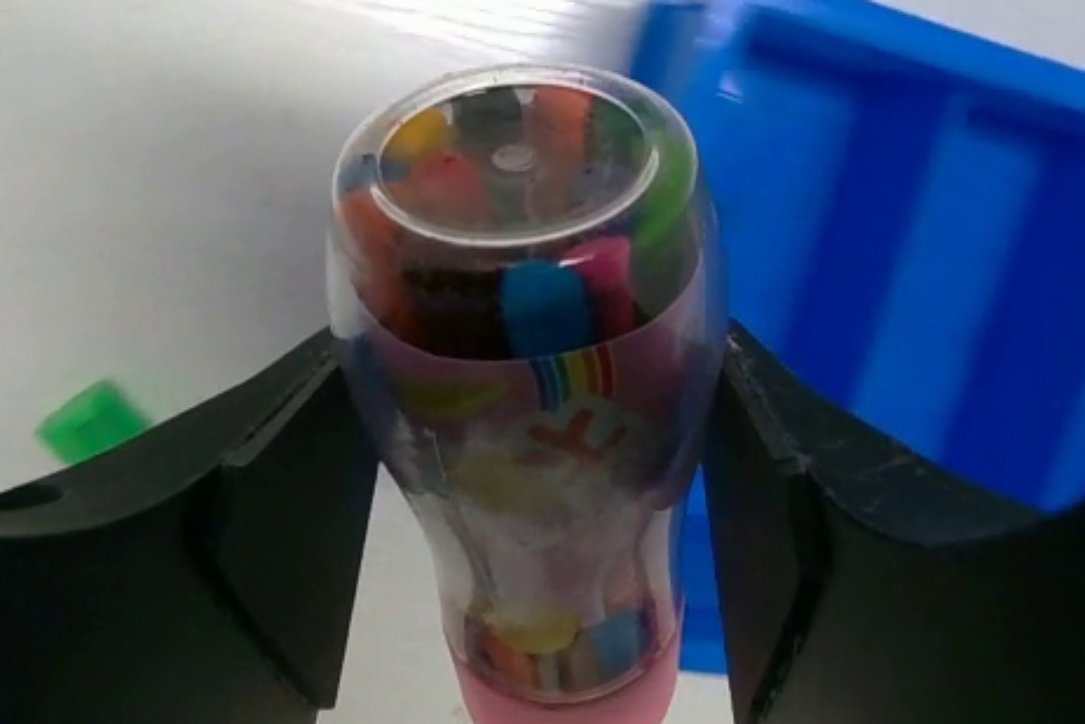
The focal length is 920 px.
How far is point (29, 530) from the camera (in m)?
0.059
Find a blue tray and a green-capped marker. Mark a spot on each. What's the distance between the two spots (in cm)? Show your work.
Blue tray: at (1065, 277), depth ~ 33.8 cm
Green-capped marker: at (94, 420), depth ~ 28.9 cm
Offset across the image ~ 33.6 cm
Depth offset = 33.8 - 28.9 = 4.9 cm
Straight-line distance = sqrt(offset across the image**2 + depth offset**2) = sqrt(33.6**2 + 4.9**2) = 34.0 cm
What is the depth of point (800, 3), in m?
0.232
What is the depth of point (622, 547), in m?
0.132
